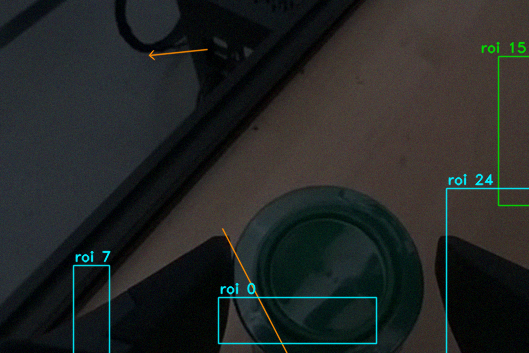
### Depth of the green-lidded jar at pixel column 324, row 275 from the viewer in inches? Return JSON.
{"answer_in": 3.8}

